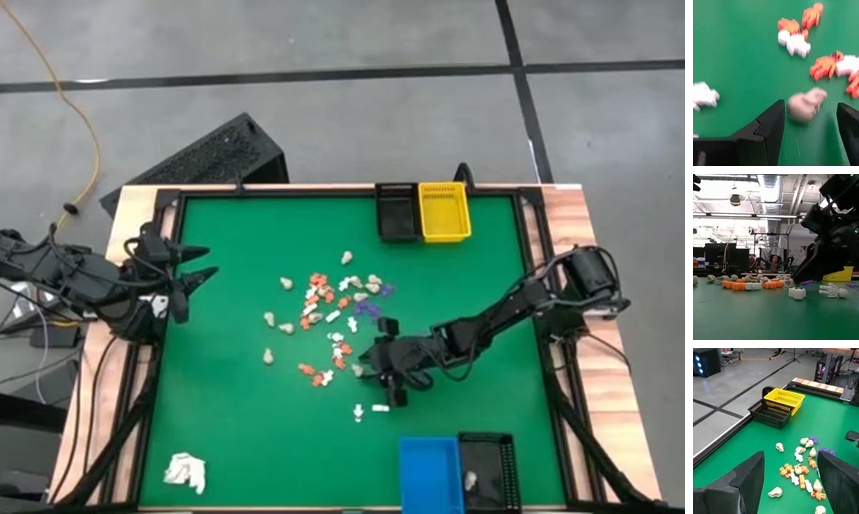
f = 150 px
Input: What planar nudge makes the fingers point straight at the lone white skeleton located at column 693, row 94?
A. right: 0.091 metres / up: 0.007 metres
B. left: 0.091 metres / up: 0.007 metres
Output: B. left: 0.091 metres / up: 0.007 metres
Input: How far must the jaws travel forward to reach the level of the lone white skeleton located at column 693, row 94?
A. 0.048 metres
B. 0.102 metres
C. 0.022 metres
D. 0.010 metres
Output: D. 0.010 metres
